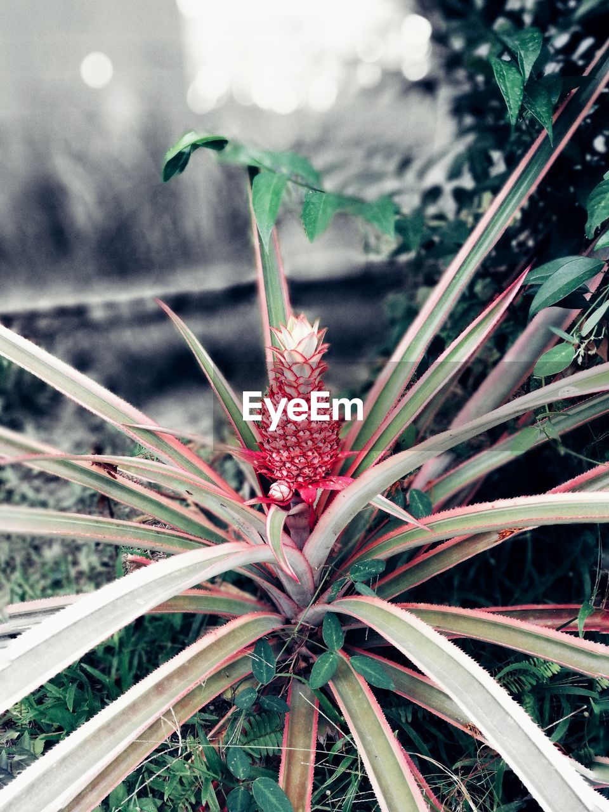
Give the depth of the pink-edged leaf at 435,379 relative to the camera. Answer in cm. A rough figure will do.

73 cm

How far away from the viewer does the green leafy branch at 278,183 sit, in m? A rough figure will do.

0.63 m

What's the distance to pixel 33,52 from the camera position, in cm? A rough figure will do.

93 cm

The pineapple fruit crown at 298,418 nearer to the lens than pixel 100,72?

yep

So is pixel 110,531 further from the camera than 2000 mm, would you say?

nope

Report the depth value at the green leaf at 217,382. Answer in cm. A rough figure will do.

75 cm

